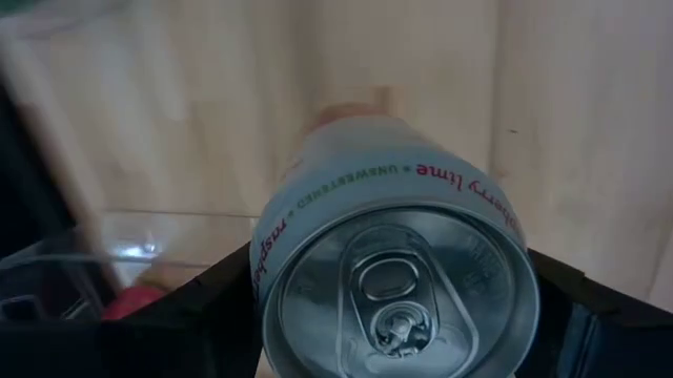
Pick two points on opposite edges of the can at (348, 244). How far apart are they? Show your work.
Physical size ≈ 6.1 cm
Edge pixels: (251, 244), (525, 244)
Size in the image = 525 - 251 = 274 px
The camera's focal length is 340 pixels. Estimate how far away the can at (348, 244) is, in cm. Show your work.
Depth = focal length × physical size / size in the image = 340 × 6.1 / 274 = 7.6 cm
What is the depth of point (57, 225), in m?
0.320
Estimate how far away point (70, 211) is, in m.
0.333
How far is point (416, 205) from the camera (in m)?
0.072
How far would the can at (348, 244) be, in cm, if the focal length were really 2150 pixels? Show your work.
Depth = focal length × physical size / size in the image = 2150 × 6.1 / 274 = 47.9 cm
